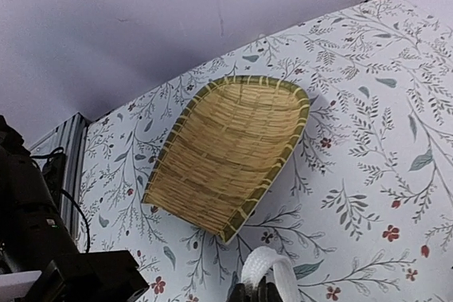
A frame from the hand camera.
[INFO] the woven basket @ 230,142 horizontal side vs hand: left
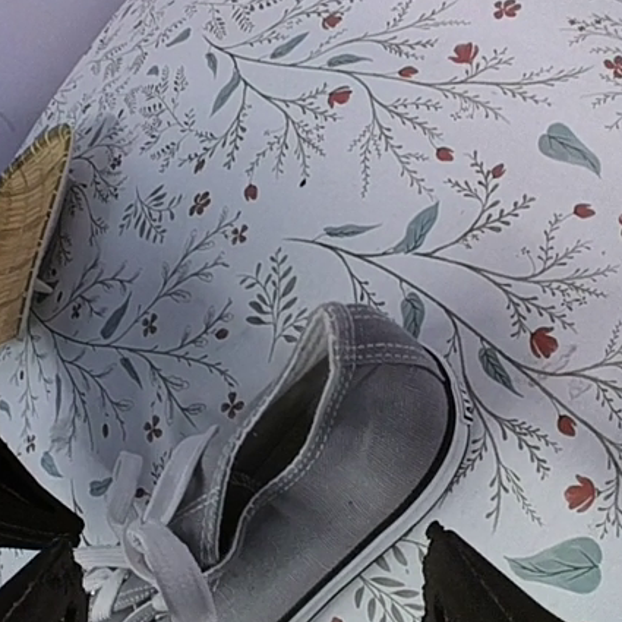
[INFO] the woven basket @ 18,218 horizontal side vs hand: left
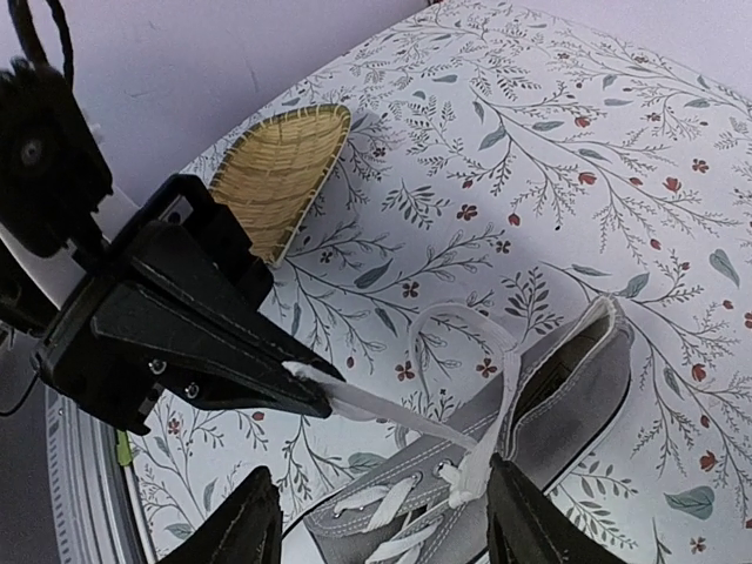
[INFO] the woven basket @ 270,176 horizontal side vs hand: left
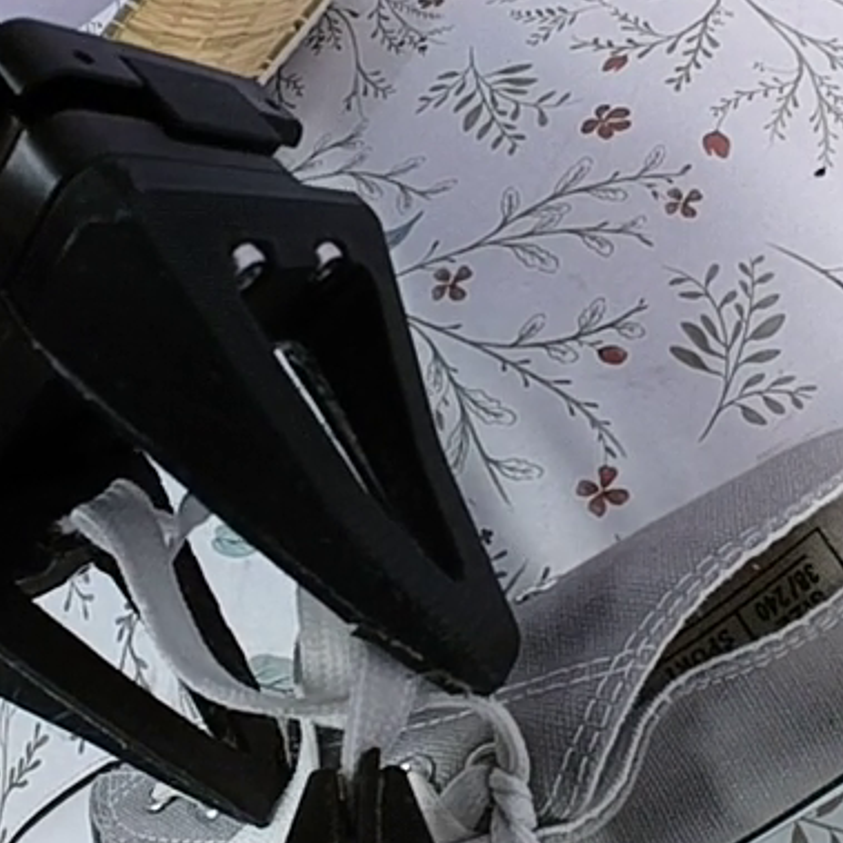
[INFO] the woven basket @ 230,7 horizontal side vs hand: left
